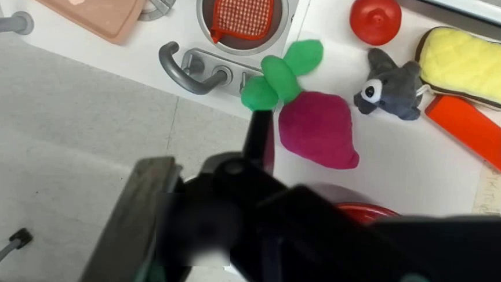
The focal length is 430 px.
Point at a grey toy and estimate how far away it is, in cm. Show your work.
Location: (393, 89)
Edges: (367, 80), (422, 97)
Size in pixels = sqrt((422 - 367)^2 + (97 - 80)^2) = 58 px
Physical size: about 4.2 cm
Distance from the camera = focal length * physical size / size in pixels = 430 * 4.2 / 58 = 31.1 cm
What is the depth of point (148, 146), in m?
1.322
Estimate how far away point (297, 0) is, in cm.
74.4
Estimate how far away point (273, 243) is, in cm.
9.4
